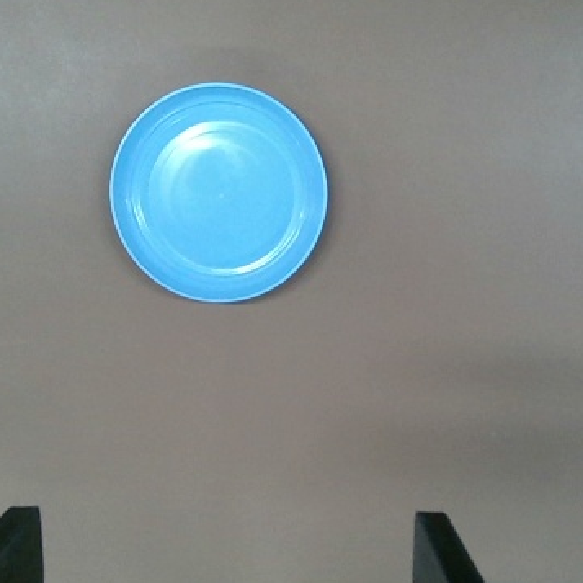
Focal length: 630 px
- narrower than 0.4 m, the plate @ (218, 185)? Yes or no?
- yes
- Estimate how far from the lens the plate @ (218, 185) is.
- Close to 0.587 m.
